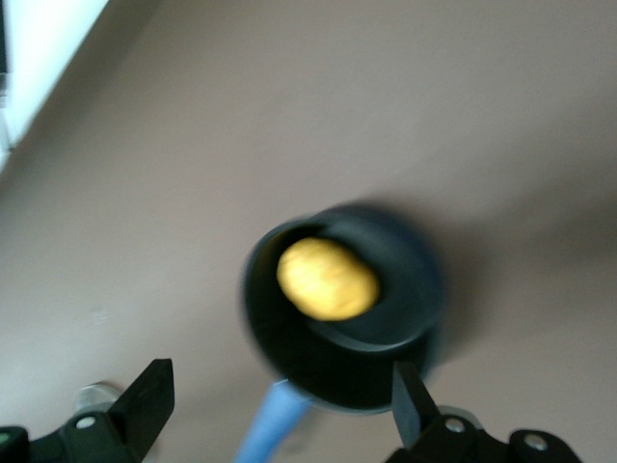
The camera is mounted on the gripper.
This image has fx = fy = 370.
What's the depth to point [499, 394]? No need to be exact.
34 cm
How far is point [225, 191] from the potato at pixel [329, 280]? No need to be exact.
18 cm
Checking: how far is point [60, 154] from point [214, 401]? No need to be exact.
43 cm
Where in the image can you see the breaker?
breaker not found
